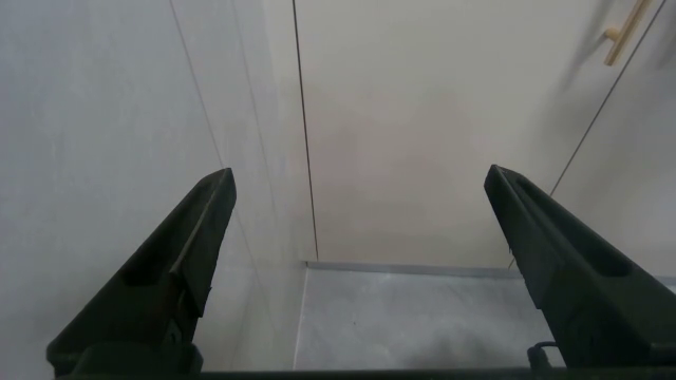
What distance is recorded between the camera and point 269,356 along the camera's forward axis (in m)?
0.498

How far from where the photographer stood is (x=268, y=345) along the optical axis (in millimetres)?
488

